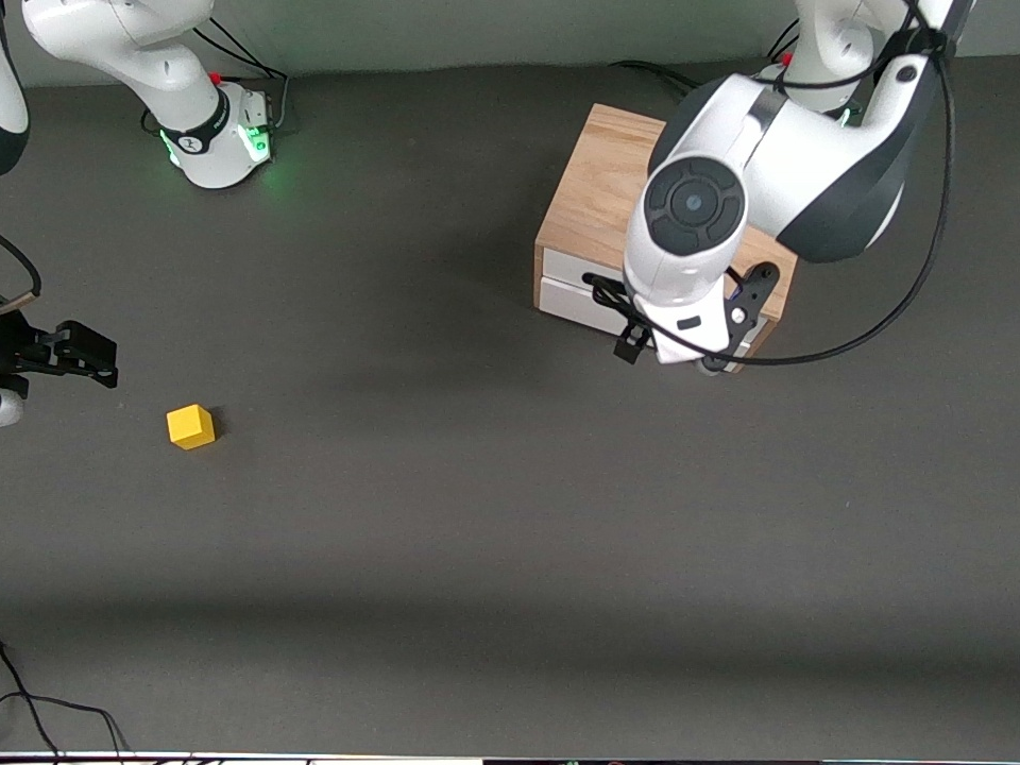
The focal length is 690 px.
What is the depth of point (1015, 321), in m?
1.11
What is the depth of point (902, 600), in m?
0.97
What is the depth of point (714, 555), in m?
1.01
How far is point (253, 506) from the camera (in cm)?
105.5
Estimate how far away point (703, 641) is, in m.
0.97
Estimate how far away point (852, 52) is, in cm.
100.2
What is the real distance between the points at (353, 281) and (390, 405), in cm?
23.8
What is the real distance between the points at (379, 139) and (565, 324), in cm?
50.5
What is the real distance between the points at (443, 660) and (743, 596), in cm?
43.4
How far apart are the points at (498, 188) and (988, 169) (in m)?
0.86
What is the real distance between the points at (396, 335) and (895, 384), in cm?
79.5
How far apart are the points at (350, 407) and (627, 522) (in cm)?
46.7
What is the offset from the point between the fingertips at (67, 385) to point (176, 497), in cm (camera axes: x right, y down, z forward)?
-6.2, 17.4, 37.9
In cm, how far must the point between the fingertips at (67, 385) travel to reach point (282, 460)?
42.7
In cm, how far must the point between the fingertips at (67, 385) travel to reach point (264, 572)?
44.6
